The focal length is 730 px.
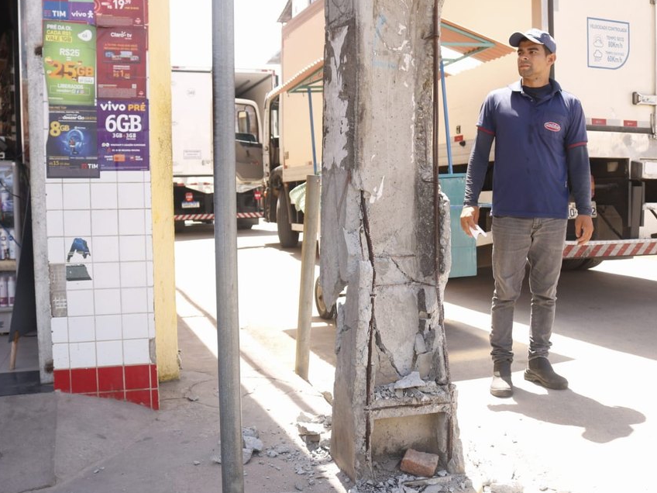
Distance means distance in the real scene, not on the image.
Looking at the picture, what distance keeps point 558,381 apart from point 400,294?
1898 mm

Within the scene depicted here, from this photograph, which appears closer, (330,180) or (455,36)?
(330,180)

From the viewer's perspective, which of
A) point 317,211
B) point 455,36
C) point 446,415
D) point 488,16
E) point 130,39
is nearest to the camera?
point 446,415

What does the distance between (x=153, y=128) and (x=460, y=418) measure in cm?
227

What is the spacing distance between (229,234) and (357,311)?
1.02 m

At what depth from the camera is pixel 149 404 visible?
376 cm

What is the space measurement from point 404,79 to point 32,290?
2538mm

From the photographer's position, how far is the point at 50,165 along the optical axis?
3.54 meters

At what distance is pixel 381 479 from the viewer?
2.90 m

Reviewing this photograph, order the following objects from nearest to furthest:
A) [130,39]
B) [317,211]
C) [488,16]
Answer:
1. [130,39]
2. [317,211]
3. [488,16]

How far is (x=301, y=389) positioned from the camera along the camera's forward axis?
163 inches

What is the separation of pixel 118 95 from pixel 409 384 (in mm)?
1969

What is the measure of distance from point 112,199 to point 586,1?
4.73m

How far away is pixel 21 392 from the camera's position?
3.71 m

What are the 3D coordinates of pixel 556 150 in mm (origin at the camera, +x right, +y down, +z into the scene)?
(1362, -571, 4338)

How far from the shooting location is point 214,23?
2.04 meters

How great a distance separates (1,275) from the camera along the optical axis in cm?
551

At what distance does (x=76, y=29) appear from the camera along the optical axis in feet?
11.6

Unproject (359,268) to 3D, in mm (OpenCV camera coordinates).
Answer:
(127, 89, 2964)

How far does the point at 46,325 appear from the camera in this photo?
3711 mm

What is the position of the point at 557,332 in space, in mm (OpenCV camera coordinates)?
(1902, 711, 6035)

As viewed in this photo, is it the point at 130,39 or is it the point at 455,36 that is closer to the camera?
the point at 130,39

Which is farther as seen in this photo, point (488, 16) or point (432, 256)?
point (488, 16)
